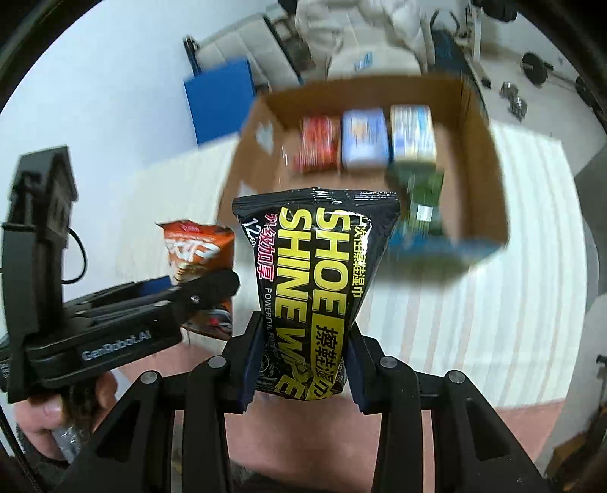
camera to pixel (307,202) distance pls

Around 92 millimetres.

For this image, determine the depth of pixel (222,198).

280 millimetres or so.

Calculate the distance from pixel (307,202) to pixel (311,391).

About 92 millimetres, straight-line.

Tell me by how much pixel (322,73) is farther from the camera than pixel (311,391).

Estimated 897 millimetres.

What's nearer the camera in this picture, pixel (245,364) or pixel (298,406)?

Pixel (245,364) is nearer.

